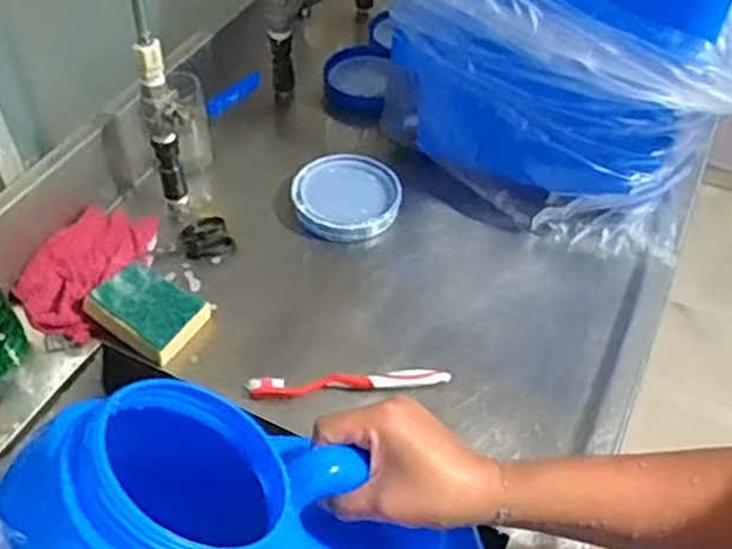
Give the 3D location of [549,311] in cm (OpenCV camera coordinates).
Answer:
(19.3, 3.9, 80.8)

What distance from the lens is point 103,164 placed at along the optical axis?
0.837 meters

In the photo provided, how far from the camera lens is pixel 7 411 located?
2.275 feet

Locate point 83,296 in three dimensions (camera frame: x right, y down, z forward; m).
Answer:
(-0.280, 0.022, 0.742)

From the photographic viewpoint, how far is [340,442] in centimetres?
46.9

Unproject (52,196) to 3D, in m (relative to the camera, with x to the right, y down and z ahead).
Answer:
(-0.334, -0.083, 0.794)

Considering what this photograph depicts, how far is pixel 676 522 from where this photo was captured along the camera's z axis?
450 mm

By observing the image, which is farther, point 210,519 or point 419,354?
point 419,354

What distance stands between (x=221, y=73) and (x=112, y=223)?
272mm

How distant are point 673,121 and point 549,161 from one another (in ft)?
0.407

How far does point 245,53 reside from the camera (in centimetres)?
96.4

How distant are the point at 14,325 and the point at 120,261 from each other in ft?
0.435

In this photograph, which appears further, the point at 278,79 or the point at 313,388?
the point at 278,79

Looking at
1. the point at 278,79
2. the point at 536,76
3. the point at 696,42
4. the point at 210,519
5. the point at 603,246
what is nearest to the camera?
the point at 210,519

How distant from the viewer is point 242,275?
32.28 inches

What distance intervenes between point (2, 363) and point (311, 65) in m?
0.699

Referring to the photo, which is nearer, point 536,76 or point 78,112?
point 536,76

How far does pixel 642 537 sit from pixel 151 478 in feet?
1.010

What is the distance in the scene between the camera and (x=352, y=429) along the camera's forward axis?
46.8cm

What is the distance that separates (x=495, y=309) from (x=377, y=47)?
17.87 inches

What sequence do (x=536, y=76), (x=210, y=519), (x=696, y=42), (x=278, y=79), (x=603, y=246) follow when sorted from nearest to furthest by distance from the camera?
(x=210, y=519) < (x=696, y=42) < (x=536, y=76) < (x=603, y=246) < (x=278, y=79)

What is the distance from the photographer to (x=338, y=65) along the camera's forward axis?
3.444 ft

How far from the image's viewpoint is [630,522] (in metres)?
0.455
